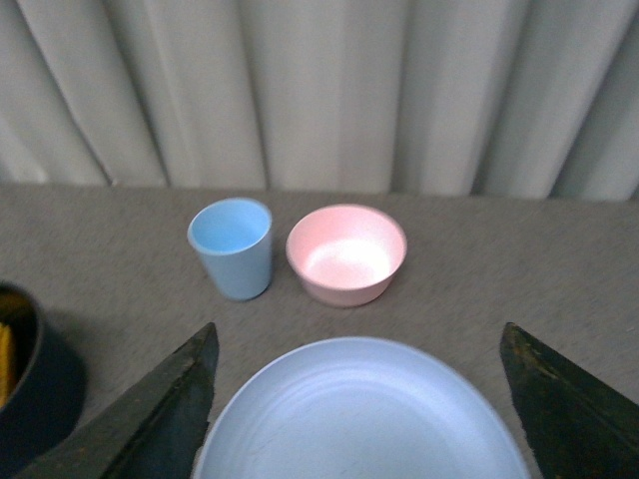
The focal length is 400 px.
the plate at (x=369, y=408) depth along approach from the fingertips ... 5.3 inches.
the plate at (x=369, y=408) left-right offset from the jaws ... Right by 1.2 inches.
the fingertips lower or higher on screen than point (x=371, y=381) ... Higher.
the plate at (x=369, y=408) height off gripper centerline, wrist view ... Down by 8.0 inches.
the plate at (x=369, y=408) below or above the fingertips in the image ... Below.
